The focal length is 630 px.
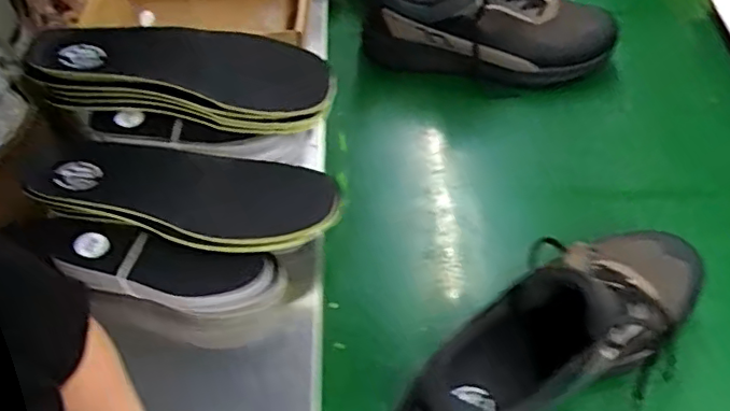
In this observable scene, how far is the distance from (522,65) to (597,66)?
0.10m

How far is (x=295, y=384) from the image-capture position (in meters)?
0.57

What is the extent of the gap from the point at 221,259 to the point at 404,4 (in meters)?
0.40

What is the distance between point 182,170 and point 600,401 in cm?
45.9

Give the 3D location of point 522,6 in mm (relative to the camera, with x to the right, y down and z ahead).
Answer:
(189, -239, 762)

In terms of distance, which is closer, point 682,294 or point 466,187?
point 682,294

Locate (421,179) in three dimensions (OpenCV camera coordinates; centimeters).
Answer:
(6.5, -3.0, 73.1)

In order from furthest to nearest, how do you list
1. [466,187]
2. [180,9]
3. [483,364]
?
[180,9]
[466,187]
[483,364]

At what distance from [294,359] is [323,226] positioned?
12.6 cm

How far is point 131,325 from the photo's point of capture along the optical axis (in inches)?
25.03

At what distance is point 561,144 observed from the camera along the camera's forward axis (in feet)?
2.48

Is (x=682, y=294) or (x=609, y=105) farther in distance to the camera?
(x=609, y=105)

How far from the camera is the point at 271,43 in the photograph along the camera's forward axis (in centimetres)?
67.1

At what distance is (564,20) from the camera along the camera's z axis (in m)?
0.80

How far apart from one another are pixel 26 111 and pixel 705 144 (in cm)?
109.2

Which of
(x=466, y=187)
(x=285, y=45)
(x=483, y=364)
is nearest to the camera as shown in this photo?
(x=483, y=364)

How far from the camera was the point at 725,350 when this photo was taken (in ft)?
2.01

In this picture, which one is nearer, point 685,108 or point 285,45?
point 285,45

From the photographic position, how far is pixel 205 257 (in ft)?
1.91

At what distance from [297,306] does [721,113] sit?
56.2 centimetres

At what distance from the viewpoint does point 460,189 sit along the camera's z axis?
29.44 inches

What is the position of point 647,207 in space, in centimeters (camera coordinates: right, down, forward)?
(31.3, 0.2, 70.1)

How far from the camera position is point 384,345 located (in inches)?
24.51
